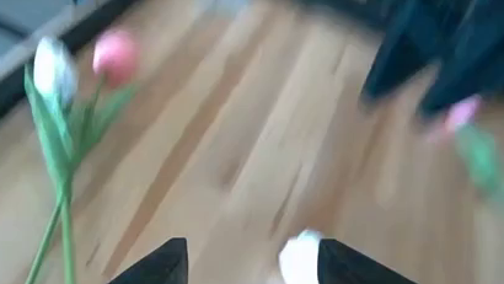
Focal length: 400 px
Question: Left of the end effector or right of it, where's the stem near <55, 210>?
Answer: That's left.

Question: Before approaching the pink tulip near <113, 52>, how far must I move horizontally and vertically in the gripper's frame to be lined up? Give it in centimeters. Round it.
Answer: The gripper should go 11 cm to the left and 5 cm up.

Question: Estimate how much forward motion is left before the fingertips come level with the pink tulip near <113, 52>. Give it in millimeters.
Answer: It's 271 mm.

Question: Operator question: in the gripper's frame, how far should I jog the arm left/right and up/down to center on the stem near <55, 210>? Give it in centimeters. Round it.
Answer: The alignment correction needed for the stem near <55, 210> in the gripper frame is 13 cm to the left and 5 cm down.

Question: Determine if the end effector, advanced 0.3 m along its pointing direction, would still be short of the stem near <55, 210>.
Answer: no

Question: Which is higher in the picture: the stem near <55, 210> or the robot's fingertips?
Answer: The stem near <55, 210> is higher in the picture.

